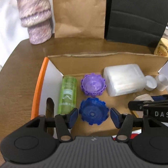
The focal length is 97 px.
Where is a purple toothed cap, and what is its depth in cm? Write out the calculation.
Location: (93, 84)
Opposite edges: (81, 88), (105, 82)
Span in pixels = √((105 − 81)² + (88 − 82)²) = 25 px
Physical span ≈ 5.2 cm
Distance = focal length × physical span / span in pixels = 97 × 5.2 / 25 = 20.2 cm
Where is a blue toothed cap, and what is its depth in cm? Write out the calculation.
Location: (94, 112)
Opposite edges: (80, 104), (107, 118)
Span in pixels = √((107 − 80)² + (118 − 104)²) = 30 px
Physical span ≈ 5.1 cm
Distance = focal length × physical span / span in pixels = 97 × 5.1 / 30 = 16.5 cm
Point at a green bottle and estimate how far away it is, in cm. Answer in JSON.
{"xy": [67, 93], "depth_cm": 17.5}
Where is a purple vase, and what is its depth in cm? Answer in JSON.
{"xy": [39, 22], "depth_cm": 24.4}
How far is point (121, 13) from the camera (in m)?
0.25
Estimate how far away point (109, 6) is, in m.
0.25
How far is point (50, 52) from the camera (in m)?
0.29
